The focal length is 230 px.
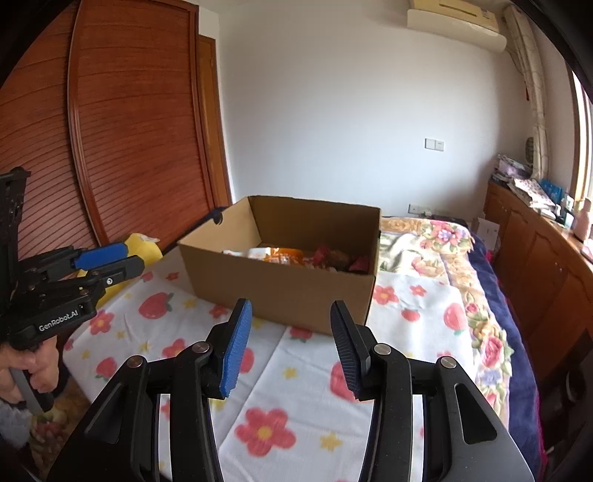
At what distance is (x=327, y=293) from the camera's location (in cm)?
27.3

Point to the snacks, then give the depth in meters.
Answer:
[297, 257], 0.467 meters

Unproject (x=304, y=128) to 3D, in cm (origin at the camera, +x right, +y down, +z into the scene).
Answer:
(11.7, -101.3, 178.4)

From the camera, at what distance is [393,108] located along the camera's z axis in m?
1.441

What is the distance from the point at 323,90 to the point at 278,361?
193.7cm

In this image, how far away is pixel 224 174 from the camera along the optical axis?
2.148 m

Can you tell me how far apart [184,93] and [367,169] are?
1504 mm

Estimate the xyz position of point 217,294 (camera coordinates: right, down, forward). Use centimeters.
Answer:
(-12.3, 8.2, 36.6)

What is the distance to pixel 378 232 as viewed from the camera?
342mm

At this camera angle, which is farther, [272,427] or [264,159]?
[264,159]

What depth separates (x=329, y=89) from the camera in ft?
5.038

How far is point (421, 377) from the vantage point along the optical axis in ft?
0.206

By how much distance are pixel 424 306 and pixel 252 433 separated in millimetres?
333

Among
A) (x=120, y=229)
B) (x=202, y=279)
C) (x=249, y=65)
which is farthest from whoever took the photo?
(x=249, y=65)

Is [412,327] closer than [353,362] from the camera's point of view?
No

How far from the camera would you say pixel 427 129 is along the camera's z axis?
141.8 centimetres

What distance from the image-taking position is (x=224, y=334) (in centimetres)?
8.7

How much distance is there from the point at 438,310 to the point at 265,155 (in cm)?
202.6
